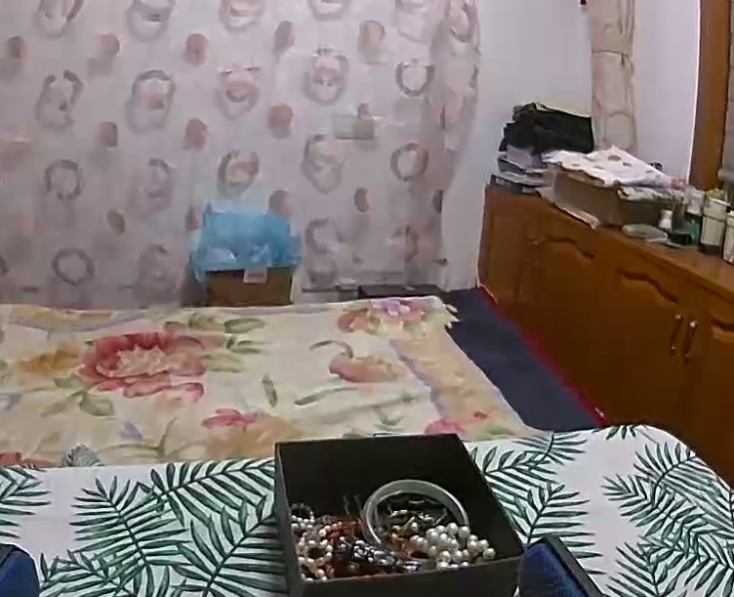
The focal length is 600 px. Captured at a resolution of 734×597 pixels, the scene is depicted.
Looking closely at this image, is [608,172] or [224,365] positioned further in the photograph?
[608,172]

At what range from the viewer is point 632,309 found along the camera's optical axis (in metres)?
1.683

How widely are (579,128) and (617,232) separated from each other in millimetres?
624

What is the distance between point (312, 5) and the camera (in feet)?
6.583

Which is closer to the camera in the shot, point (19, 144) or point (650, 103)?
point (19, 144)

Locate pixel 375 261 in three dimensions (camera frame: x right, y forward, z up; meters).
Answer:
(0.034, 2.352, 0.145)

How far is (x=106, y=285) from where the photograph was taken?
2.065 meters

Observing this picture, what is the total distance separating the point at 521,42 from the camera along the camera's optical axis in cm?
228.6

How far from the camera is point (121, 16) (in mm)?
1802

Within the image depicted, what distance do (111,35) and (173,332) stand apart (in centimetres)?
118.9

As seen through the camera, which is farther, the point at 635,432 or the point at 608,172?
the point at 608,172

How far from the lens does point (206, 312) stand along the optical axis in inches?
57.37

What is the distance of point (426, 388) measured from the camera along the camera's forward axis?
3.935 feet

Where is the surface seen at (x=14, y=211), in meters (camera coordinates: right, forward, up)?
(-1.234, 1.864, 0.346)

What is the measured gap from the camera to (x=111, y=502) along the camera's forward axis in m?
0.383

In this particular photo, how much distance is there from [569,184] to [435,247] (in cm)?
64.6

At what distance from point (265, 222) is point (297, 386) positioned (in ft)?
3.632
